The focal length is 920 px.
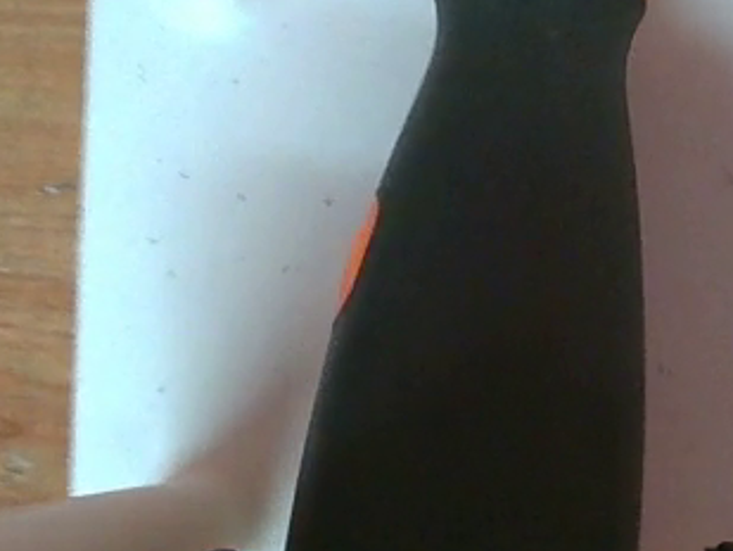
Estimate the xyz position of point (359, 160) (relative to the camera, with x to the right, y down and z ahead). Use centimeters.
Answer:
(-0.1, -1.6, 12.8)

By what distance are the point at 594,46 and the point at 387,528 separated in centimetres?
5.7

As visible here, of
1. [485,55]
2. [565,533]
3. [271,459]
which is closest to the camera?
[565,533]

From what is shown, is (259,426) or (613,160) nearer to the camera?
(613,160)

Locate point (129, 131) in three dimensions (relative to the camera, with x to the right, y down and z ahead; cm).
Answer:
(-3.4, -2.1, 13.7)

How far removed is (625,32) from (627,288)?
0.107 ft

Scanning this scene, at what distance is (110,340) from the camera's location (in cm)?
13.4

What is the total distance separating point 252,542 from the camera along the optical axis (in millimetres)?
124

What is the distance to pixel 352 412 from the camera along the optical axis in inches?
3.44

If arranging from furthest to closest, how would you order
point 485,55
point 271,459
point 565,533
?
point 271,459, point 485,55, point 565,533

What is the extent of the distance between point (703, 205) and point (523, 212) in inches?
1.53

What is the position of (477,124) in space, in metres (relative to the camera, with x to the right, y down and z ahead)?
(0.012, -0.016, 0.096)

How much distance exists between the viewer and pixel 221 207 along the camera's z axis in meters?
0.132

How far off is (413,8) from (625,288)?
5.8 cm

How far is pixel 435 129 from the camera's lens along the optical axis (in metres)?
0.099

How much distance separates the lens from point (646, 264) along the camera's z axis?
117 millimetres

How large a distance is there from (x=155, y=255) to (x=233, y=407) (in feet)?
0.080

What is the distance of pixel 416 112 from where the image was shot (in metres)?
0.105

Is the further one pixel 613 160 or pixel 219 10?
pixel 219 10

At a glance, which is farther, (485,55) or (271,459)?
(271,459)

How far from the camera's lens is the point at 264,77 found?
133 millimetres

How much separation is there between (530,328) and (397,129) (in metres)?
0.050

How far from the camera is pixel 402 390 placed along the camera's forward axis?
85mm
